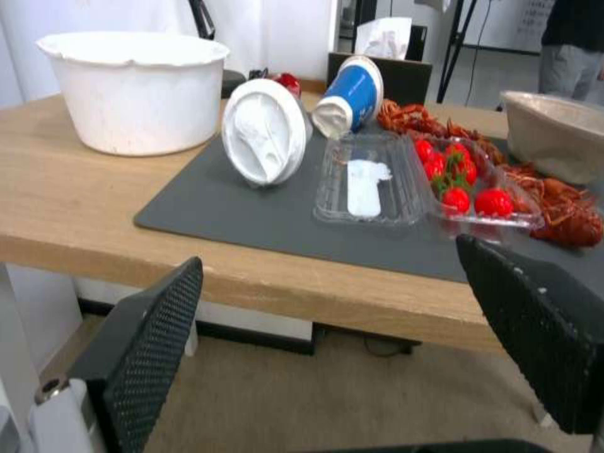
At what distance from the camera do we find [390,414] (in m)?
1.030

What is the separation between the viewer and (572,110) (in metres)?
0.490

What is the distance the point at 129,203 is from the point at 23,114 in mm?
343

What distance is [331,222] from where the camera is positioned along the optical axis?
29.1 cm

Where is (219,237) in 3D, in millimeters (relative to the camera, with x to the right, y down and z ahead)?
(-73, 8, 270)

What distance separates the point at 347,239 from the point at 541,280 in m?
0.199

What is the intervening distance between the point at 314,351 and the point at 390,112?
819 millimetres

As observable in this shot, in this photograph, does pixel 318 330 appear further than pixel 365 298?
Yes

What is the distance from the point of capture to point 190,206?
1.012 feet

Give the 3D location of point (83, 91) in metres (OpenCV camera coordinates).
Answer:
(-0.251, -0.117, 0.350)

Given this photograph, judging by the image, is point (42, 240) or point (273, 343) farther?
point (273, 343)

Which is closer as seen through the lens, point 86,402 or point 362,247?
point 86,402

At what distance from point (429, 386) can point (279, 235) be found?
3.467ft

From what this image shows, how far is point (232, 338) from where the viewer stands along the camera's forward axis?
1195 millimetres

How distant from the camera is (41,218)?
279mm

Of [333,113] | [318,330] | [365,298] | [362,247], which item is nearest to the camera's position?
[365,298]

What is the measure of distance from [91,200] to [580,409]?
369 mm

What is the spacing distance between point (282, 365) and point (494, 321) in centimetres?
110.4

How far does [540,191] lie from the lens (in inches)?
13.45

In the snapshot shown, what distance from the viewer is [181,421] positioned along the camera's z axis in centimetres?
96.4

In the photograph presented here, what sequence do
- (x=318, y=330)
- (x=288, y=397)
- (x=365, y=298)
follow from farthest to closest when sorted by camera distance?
(x=318, y=330) → (x=288, y=397) → (x=365, y=298)

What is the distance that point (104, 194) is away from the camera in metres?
0.320

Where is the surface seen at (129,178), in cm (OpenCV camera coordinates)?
(-19.7, -4.1, 34.8)
